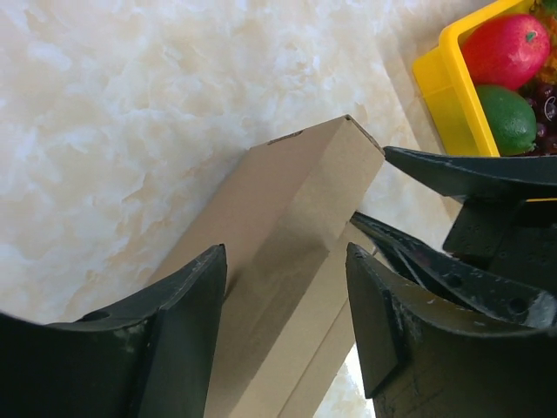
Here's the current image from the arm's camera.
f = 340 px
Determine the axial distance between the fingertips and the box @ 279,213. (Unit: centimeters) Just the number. 1.7
